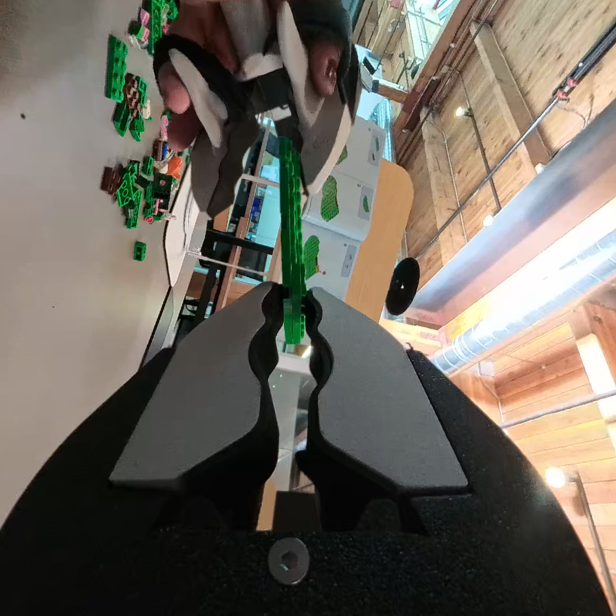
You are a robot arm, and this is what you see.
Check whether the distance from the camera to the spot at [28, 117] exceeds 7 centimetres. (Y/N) Y
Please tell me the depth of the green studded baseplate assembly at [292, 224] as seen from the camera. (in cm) Looks like 13.1 centimetres.
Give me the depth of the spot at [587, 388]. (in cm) I'd estimate 266.2 centimetres.
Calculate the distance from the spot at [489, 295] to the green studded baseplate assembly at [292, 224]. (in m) approx 3.326 metres
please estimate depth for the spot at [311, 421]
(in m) Estimated at 0.077 metres.
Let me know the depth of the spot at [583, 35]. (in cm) It's about 347.6 centimetres away.
